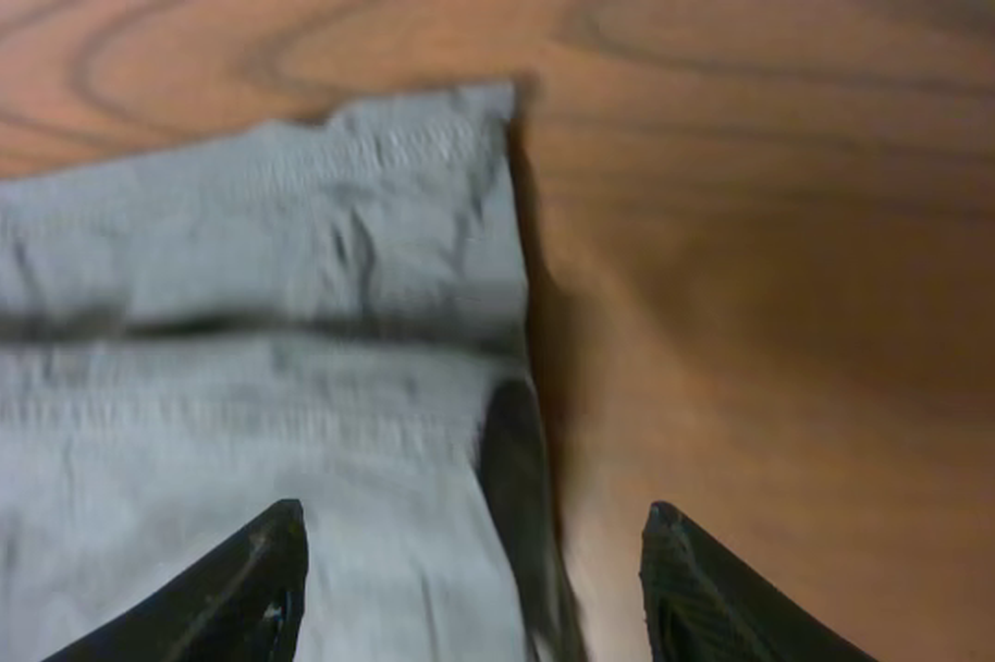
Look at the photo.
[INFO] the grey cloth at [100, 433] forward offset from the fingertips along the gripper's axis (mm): 118
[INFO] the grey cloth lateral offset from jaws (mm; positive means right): -144
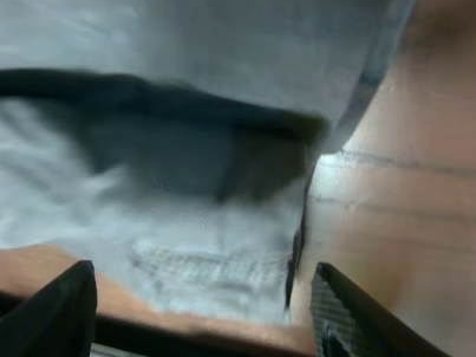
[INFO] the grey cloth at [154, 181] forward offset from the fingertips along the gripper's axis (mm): 55
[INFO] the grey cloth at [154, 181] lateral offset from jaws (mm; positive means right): -19
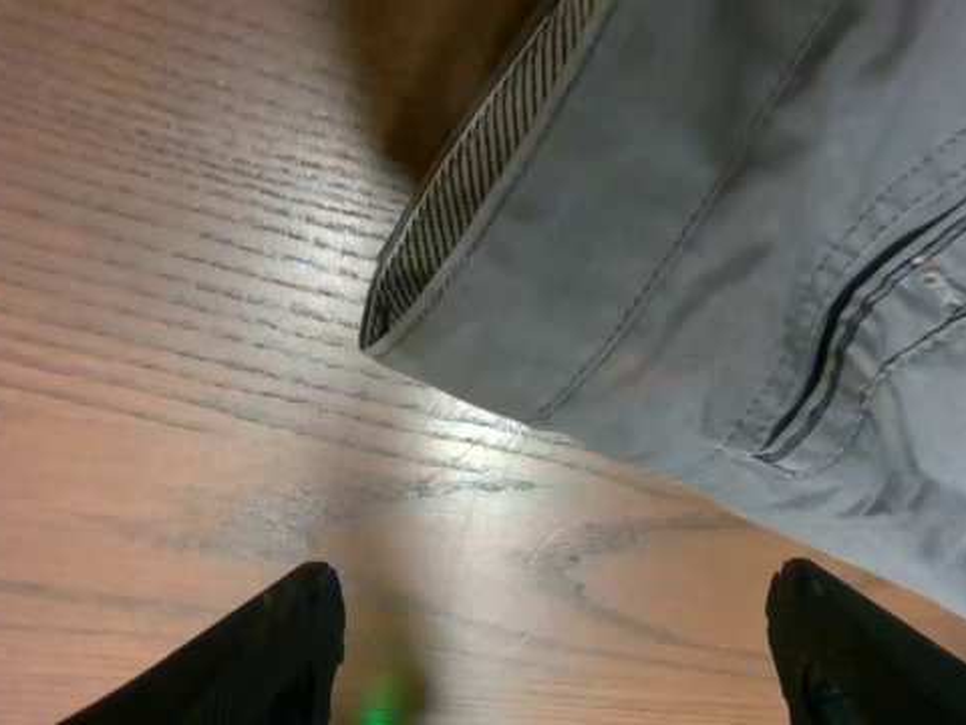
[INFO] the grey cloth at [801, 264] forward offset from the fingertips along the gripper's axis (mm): 86
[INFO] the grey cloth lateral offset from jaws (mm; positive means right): +61
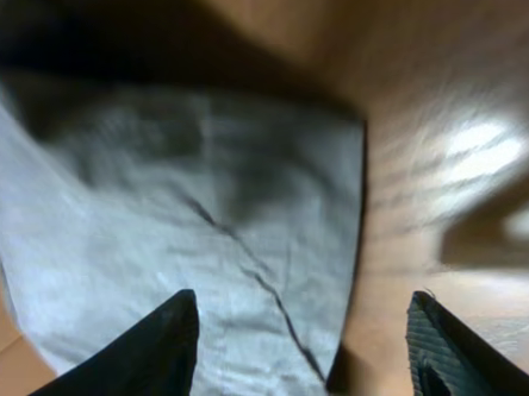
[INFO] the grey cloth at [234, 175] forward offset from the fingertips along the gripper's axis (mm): 29
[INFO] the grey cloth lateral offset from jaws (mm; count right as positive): -20
